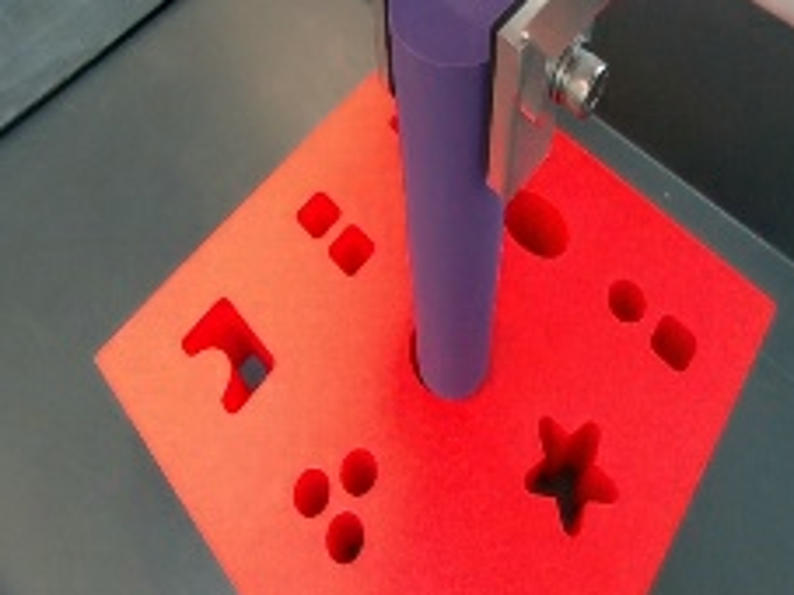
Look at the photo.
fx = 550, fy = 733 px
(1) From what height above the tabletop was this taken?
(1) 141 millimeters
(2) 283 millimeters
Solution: (2)
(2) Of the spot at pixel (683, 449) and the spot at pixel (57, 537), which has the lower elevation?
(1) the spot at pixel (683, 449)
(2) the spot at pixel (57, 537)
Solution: (2)
